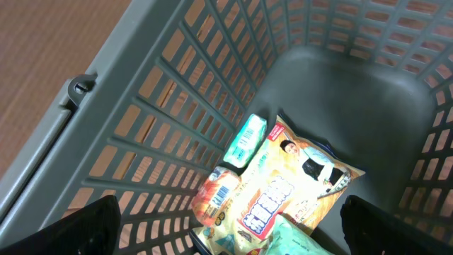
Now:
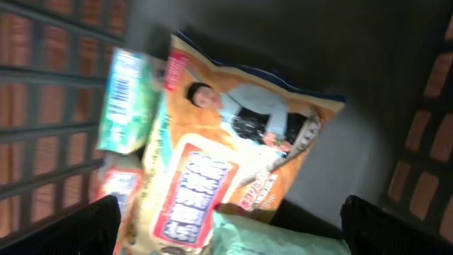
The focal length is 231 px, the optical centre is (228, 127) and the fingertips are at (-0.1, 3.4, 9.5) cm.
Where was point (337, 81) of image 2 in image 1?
[362, 163]
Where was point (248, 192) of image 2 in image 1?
[301, 209]
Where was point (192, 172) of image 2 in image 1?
[273, 186]
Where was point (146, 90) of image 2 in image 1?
[259, 137]
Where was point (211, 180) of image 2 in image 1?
[282, 194]
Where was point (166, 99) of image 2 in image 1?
[268, 144]
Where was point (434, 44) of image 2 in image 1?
[417, 155]
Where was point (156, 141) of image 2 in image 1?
[256, 164]
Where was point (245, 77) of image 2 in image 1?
[312, 145]
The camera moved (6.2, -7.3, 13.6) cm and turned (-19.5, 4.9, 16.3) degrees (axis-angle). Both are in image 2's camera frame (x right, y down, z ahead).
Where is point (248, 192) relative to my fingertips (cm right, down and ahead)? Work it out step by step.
Same point in image 1: (301, 209)
Lens distortion: small
Without the rotation = (301, 209) rotated by (19.5, -4.9, -16.3) degrees = (285, 108)
Disparity in y = 108 - 192 = -84 px
Pixels from centre = 108 - 127 = -19 px
Depth = (focal length × move down - pixels from centre × move ahead) / disparity = (231 × (-7.3) - (-19) × 13.6) / (-84) = (-1686.3 - (-258.4)) / (-84) = -1427.9 / (-84) = 17.0 cm
Right of the camera = (x - centre x) × depth / focal length = (248 - 228) × 17.0 / 231 = 1.5 cm
Down from the camera = (y - centre y) × depth / focal length = (192 - 127) × 17.0 / 231 = 4.8 cm
Offset = (right, down, depth) - fingertips = (1.5, 4.8, 17.0) - (-0.1, 3.4, 9.5) = (1.6, 1.4, 7.5) cm
Between the fingers? no
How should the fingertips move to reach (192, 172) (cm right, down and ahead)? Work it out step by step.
Same point in image 1: (273, 186)
Lens distortion: small
Without the rotation = (273, 186) rotated by (19.5, -4.9, -16.3) degrees = (255, 95)
Disparity in y = 95 - 172 = -77 px
Pixels from centre = 95 - 127 = -32 px
Depth = (focal length × move down - pixels from centre × move ahead) / disparity = (231 × (-7.3) - (-32) × 13.6) / (-77) = (-1686.3 - (-435.2)) / (-77) = -1251.1 / (-77) = 16.2 cm
Right of the camera = (x - centre x) × depth / focal length = (192 - 228) × 16.2 / 231 = -2.5 cm
Down from the camera = (y - centre y) × depth / focal length = (172 - 127) × 16.2 / 231 = 3.2 cm
Offset = (right, down, depth) - fingertips = (-2.5, 3.2, 16.2) - (-0.1, 3.4, 9.5) = (-2.4, -0.2, 6.7) cm
Between the fingers? no
